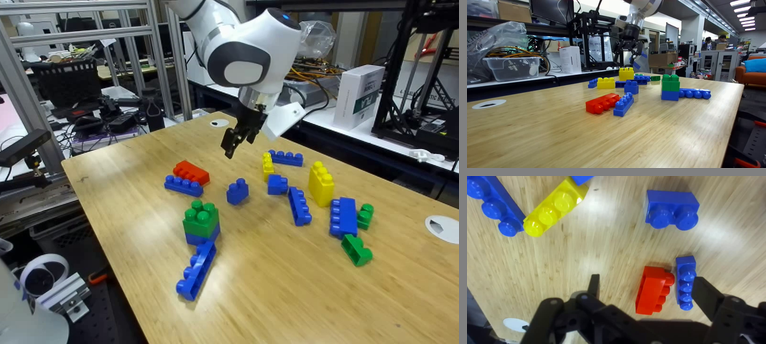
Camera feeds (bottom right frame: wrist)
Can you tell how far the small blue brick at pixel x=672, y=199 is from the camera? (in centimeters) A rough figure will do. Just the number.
22

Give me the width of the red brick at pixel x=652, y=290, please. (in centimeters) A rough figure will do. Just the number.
6

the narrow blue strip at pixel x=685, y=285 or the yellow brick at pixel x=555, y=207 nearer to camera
yellow brick

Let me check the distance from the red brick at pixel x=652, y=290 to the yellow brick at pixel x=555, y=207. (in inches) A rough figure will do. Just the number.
9

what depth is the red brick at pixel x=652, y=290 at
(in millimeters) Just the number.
335

